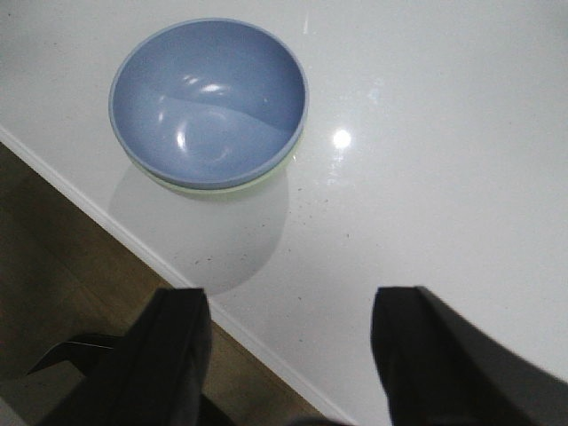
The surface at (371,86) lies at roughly 39 centimeters from the camera.
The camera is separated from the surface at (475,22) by 43 centimeters.
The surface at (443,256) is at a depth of 33 centimeters.
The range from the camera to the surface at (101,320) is 107 centimeters.
